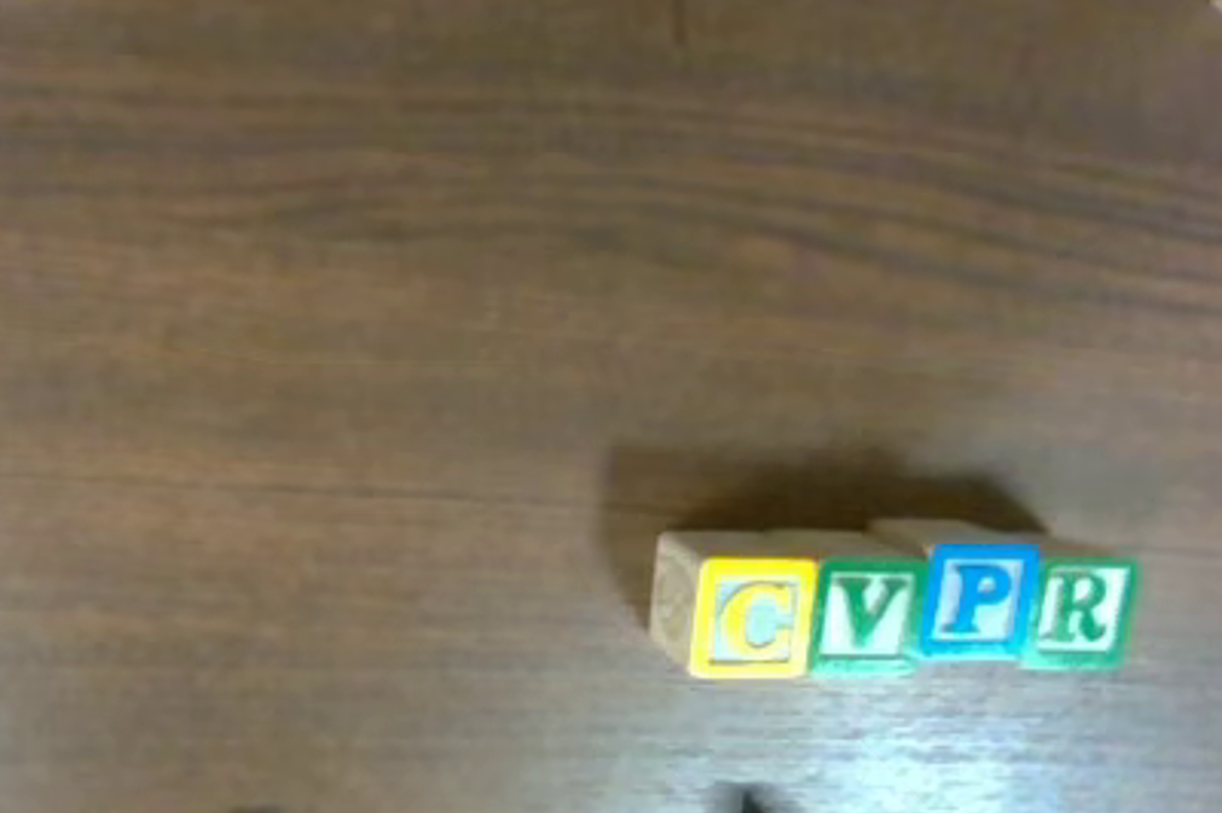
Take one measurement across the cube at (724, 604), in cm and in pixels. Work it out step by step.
Actual size ≈ 4.0 cm
Edges: (652, 598), (810, 612)
Size in pixels = sqrt((810 - 652)^2 + (612 - 598)^2) = 159 px
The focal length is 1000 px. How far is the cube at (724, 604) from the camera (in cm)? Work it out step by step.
Distance = focal length * actual size / size in pixels = 1000 * 4.0 / 159 = 25.2 cm
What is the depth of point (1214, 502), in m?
0.290
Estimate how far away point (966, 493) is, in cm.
27.6
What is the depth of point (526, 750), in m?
0.270
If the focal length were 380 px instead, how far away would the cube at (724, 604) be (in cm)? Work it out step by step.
Distance = focal length * actual size / size in pixels = 380 * 4.0 / 159 = 9.6 cm
